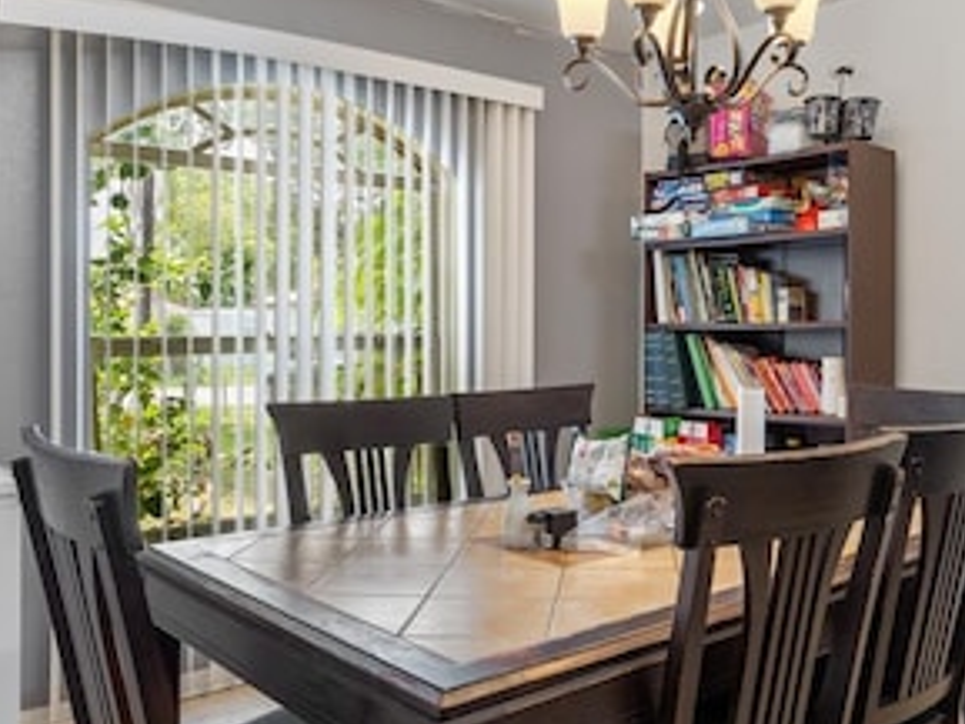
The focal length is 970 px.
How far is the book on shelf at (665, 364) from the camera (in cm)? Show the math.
Endpoints: (664, 328), (669, 412)
True size ~ 33.6 cm
Size in pixels = sqrt((669 - 664)**2 + (412 - 328)**2) = 84 px
Distance = focal length * true size / size in pixels = 970 * 33.6 / 84 = 388.0 cm
